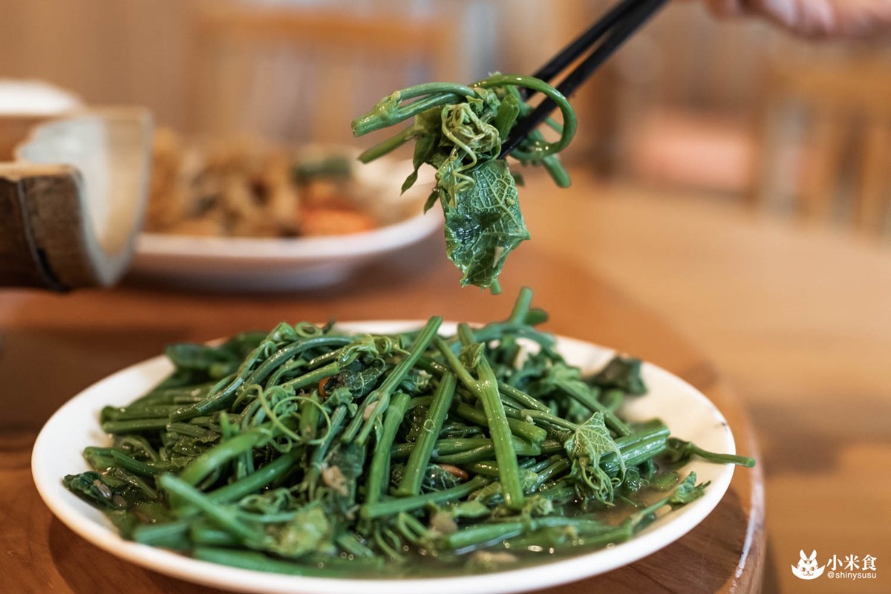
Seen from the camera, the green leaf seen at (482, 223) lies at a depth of 417 mm.
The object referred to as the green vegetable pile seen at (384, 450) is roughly 225 mm long.
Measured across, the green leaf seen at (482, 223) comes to 28 mm.
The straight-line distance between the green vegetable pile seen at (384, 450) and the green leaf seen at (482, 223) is 84 mm.
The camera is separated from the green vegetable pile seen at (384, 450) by 402 mm.
